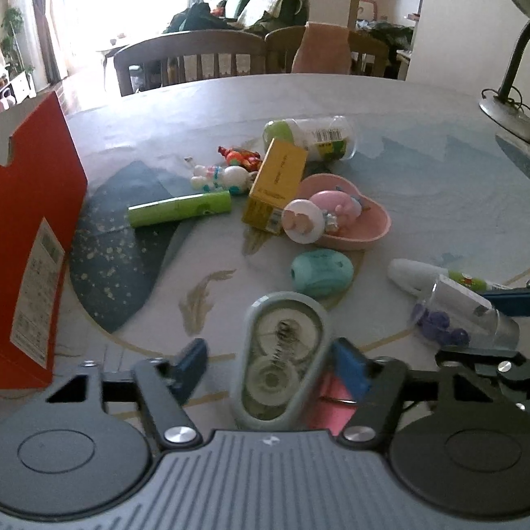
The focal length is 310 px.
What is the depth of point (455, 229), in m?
0.242
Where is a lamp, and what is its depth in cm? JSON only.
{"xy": [508, 113], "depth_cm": 44.5}
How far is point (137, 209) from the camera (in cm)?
21.6
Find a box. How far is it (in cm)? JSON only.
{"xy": [279, 177], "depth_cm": 20.9}
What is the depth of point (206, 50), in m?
0.709
